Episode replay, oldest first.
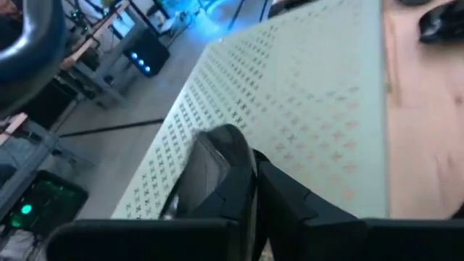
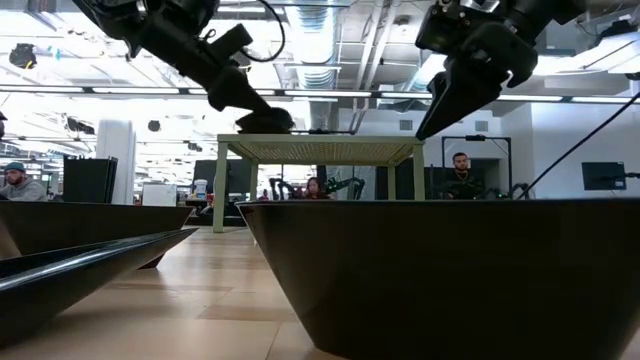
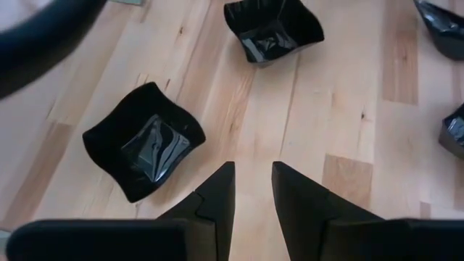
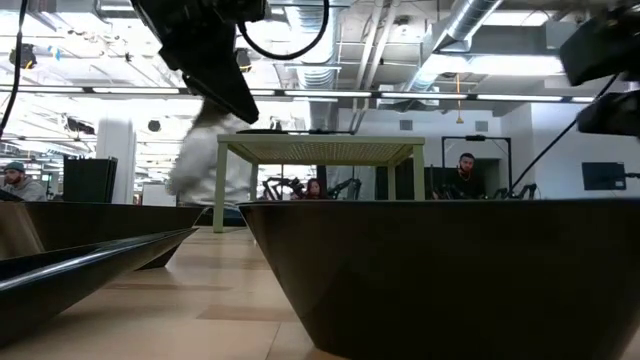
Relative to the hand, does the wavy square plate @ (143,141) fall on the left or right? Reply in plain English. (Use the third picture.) Pretty sure it's left.
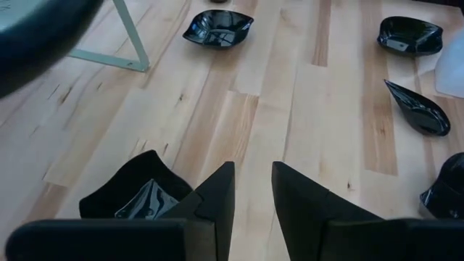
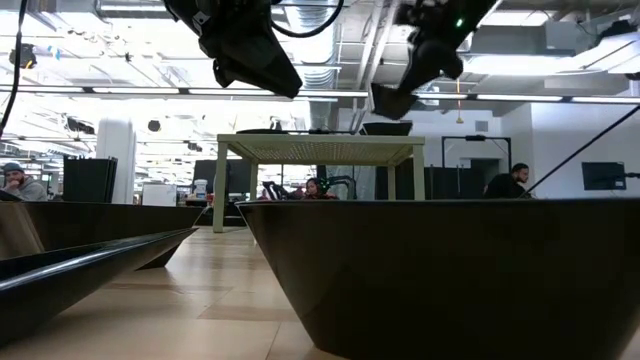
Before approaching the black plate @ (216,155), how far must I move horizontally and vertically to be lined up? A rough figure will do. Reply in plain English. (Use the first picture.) Jog 2 cm to the left and 0 cm up.
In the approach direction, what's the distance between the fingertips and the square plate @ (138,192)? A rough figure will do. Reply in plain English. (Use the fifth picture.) 12 cm.
